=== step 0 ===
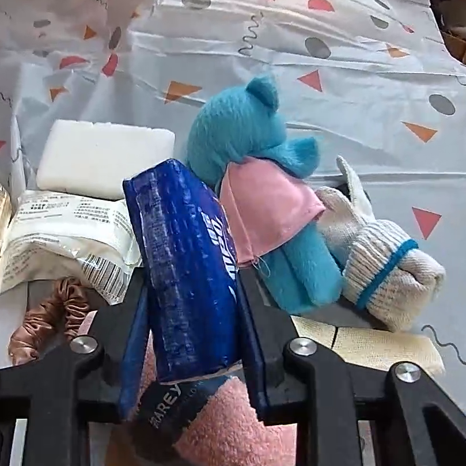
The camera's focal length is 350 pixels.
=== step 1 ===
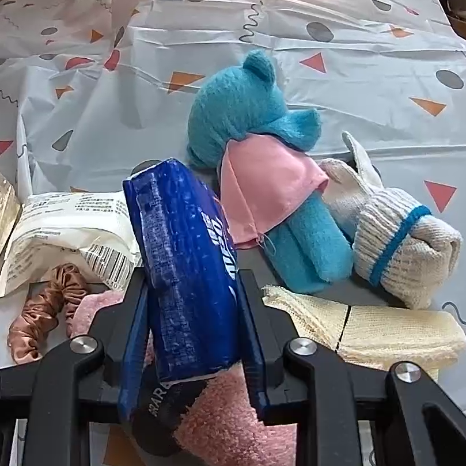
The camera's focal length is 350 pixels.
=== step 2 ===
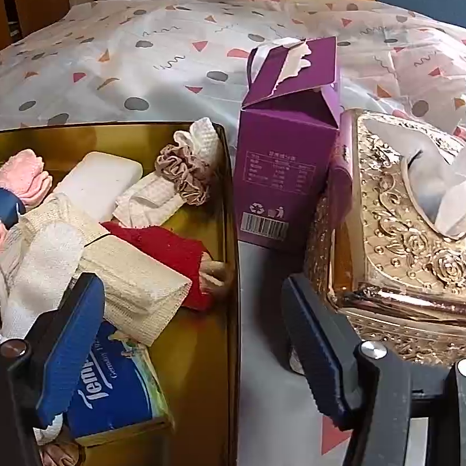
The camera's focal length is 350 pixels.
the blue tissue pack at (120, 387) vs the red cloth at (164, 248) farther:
the red cloth
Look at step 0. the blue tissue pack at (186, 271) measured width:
2.8 cm
